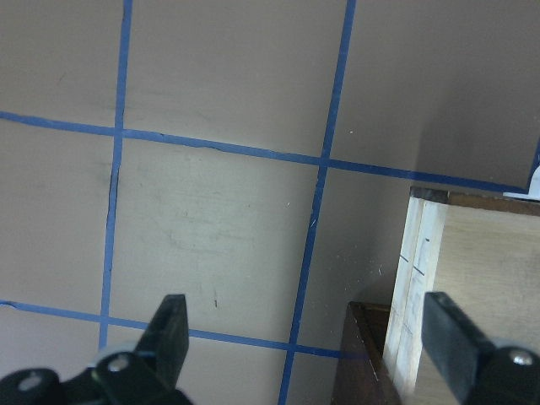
i need the depth for the drawer seen at (473, 278)
(in centimetres) Reply in plain English.
Answer: About 32 cm from the camera.
Relative to where the hand is now, is the drawer seen at (473, 278) left or right? Reply in plain English.
Answer: The answer is right.
